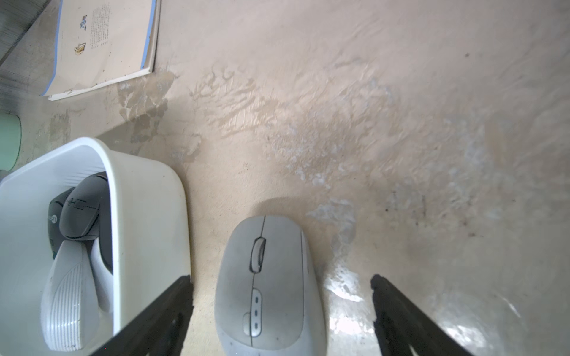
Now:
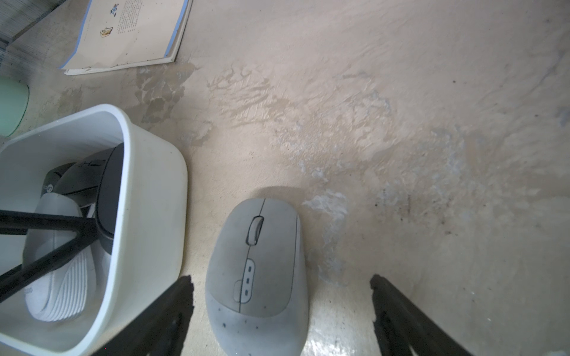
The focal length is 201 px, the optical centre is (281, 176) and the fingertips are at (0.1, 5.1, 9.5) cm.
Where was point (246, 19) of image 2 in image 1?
[221, 12]
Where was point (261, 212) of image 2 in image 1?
[263, 233]
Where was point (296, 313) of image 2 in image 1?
[311, 340]
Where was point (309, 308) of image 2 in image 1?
[325, 326]
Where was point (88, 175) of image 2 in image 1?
[83, 211]
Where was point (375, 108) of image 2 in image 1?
[375, 99]
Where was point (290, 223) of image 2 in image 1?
[294, 242]
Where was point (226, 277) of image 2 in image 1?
[233, 309]
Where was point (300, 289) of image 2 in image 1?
[313, 310]
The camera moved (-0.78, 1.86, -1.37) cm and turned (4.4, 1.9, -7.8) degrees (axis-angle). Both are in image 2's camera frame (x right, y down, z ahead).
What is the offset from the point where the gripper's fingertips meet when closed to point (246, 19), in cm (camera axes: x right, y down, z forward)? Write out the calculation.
Match in image 1: (221, 12)
Lens distortion: small, but non-square pixels can throw off triangulation
Depth by eye ~ 21.3 cm
Right of the camera ~ -3.7 cm
Down from the camera ~ -15.5 cm
Offset = (right, down, depth) - fingertips = (-3.7, -15.5, 21.3) - (0.1, 5.1, 9.5) = (-3.8, -20.6, 11.8) cm
Between the fingers? no
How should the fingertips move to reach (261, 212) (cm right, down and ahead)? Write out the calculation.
Match in image 1: (263, 233)
Lens distortion: small
Without the rotation = (263, 233) rotated by (-4.4, -1.9, 7.8) degrees = (247, 247)
Shift in y = 247 - 212 = 35 px
Pixels from centre = 247 - 176 = 71 px
Depth = (focal length * move down - pixels from centre * move ahead) / shift = (201 * 1.86 - 71 * (-1.37)) / 35 = (373.86 - (-97.27)) / 35 = 471.13 / 35 = 13.5 cm
Right of the camera = (x - centre x) * depth / focal length = (261 - 281) * 13.5 / 201 = -1.3 cm
Down from the camera = (y - centre y) * depth / focal length = (212 - 176) * 13.5 / 201 = 2.4 cm
Offset = (right, down, depth) - fingertips = (-1.3, 2.4, 13.5) - (0.1, 5.1, 9.5) = (-1.4, -2.7, 4.0) cm
Between the fingers? no
